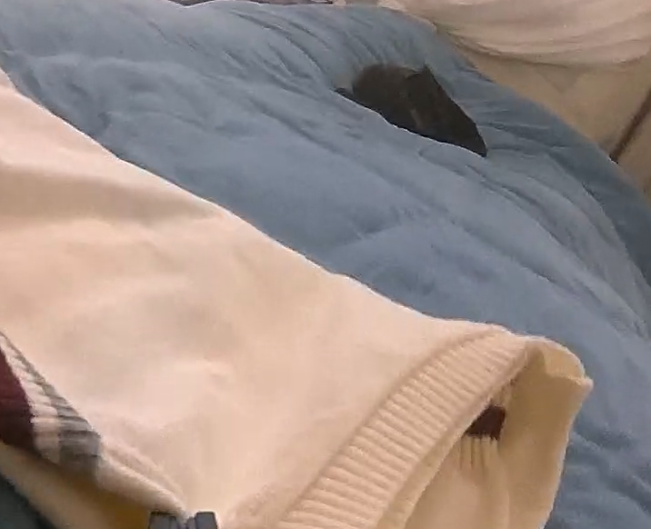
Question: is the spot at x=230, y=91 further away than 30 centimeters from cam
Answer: Yes.

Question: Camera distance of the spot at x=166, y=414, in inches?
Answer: 7.3 inches.

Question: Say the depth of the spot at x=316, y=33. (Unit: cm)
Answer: 133.5 centimeters.

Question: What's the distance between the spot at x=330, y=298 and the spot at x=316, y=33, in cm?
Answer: 115.6 centimeters.

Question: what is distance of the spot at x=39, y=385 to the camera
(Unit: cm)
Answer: 16.3 centimeters.

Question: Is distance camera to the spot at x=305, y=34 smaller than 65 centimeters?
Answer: No.

